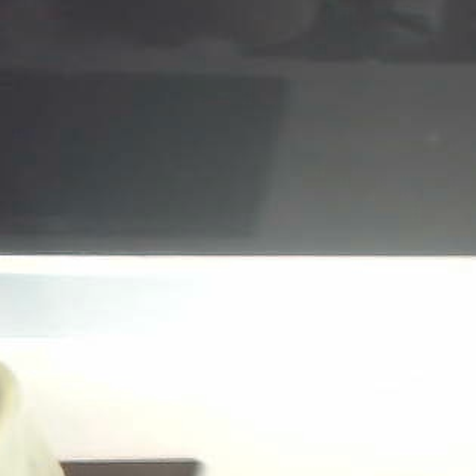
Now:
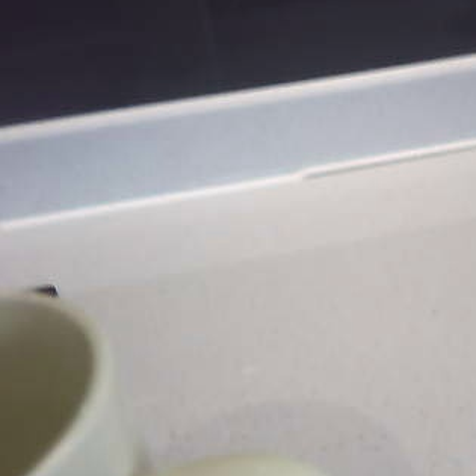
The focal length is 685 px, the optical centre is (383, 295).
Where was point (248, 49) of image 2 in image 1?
[424, 220]
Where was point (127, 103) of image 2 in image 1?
[296, 251]
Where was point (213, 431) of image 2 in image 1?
out of view
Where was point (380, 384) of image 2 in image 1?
out of view
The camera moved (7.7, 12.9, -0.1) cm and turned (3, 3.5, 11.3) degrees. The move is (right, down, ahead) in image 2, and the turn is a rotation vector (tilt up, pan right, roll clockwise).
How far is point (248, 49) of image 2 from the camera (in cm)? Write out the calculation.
Match in image 1: (424, 220)
Lens distortion: small
Corrected for the turn = (424, 220) rotated by (-3, -3.5, -11.3) degrees = (370, 254)
Shift in y = 254 - 49 = 205 px
Pixels from centre = 254 - 295 = -41 px
Depth = (focal length · move down - pixels from centre · move ahead) / shift = (685 · 12.9 - (-41) · (-0.1)) / 205 = (8836.5 - 4.1) / 205 = 8832.4 / 205 = 43.1 cm
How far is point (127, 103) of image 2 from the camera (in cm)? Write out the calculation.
Match in image 1: (296, 251)
Lens distortion: small
Corrected for the turn = (296, 251) rotated by (-3, -3.5, -11.3) degrees = (250, 309)
Shift in y = 309 - 103 = 206 px
Pixels from centre = 309 - 295 = 14 px
Depth = (focal length · move down - pixels from centre · move ahead) / shift = (685 · 12.9 - 14 · (-0.1)) / 206 = (8836.5 - (-1.4)) / 206 = 8837.9 / 206 = 42.9 cm
